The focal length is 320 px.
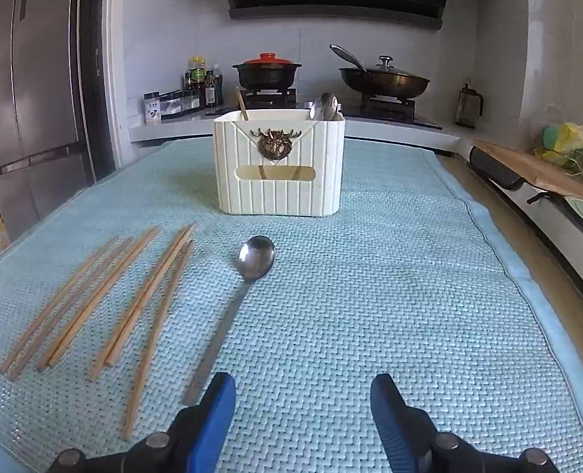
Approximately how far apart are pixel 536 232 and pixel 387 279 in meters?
0.33

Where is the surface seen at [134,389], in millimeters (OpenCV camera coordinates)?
(-107, 97, 175)

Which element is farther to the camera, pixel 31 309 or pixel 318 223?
pixel 318 223

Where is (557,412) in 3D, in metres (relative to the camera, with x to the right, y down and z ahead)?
(0.198, 0.118, 0.143)

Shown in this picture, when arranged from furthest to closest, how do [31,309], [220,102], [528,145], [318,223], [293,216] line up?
[220,102]
[528,145]
[293,216]
[318,223]
[31,309]

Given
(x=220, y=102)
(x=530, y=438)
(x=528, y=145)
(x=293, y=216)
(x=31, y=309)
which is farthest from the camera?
(x=220, y=102)

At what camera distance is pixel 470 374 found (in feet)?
0.61

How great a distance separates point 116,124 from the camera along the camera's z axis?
870 mm

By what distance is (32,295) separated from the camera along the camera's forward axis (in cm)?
26.9

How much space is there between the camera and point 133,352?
20.4 cm

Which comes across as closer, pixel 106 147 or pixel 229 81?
pixel 106 147

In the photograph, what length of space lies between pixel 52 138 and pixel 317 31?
3.777ft

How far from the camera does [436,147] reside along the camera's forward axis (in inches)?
31.82

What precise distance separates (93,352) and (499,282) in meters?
0.39

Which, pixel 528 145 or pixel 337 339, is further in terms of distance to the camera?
pixel 528 145

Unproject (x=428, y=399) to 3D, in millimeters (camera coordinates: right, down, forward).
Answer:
(90, 102, 171)

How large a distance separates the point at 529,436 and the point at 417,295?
0.16 metres

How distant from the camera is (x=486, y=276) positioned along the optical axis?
0.967ft

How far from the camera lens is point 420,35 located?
1109mm

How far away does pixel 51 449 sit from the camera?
12.5 cm

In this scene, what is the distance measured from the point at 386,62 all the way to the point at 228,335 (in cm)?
111.7

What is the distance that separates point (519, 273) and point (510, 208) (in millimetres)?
254

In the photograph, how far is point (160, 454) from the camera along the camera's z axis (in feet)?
0.19
